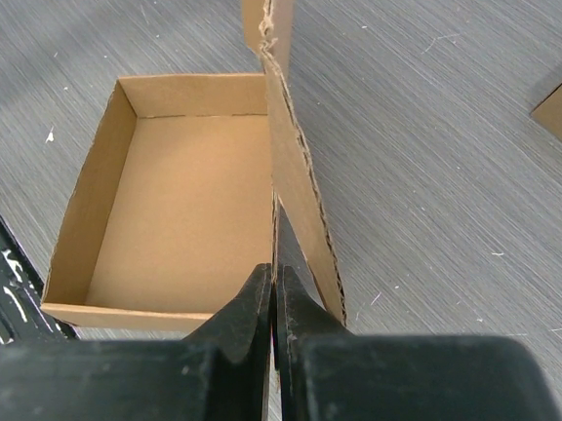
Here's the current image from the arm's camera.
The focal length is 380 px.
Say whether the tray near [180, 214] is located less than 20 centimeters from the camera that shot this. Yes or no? No.
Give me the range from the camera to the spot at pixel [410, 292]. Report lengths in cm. Looking through the camera, the spot at pixel [410, 292] is about 39.2 centimeters away.
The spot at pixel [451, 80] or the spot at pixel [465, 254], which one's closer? Between the spot at pixel [465, 254] and the spot at pixel [451, 80], the lens is nearest to the spot at pixel [465, 254].
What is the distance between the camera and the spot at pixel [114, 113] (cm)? Looking through the camera, the spot at pixel [114, 113] is about 40.9 centimeters away.
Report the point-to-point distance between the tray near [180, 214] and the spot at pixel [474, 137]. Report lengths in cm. The straight-line distance between the tray near [180, 214] and the spot at pixel [474, 137] is 34.0 centimeters.
